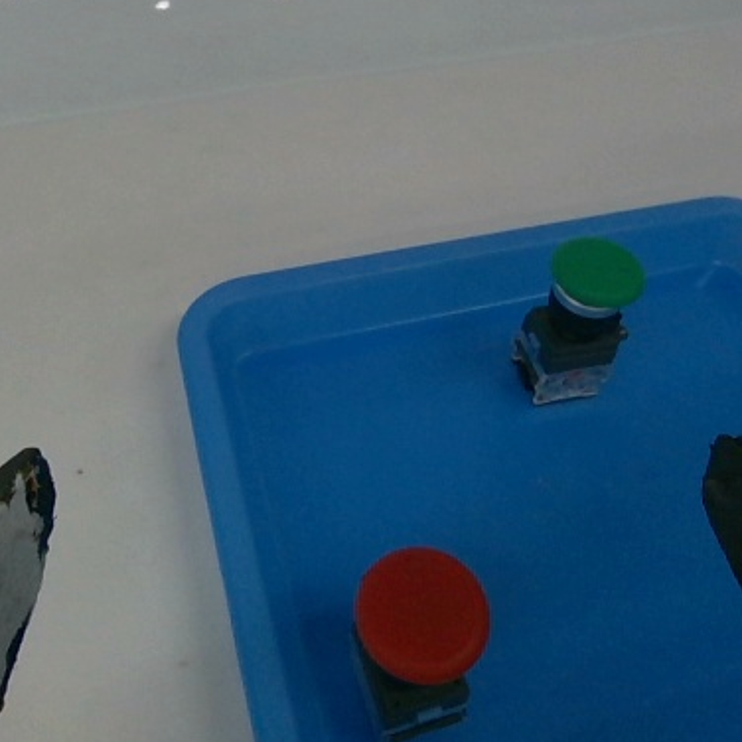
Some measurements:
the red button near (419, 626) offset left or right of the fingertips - 1.8 cm right
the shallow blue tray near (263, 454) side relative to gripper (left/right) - Left
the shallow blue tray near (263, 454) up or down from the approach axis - Down
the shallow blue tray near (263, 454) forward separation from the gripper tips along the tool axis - 18.5 cm
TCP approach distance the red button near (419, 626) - 6.8 cm
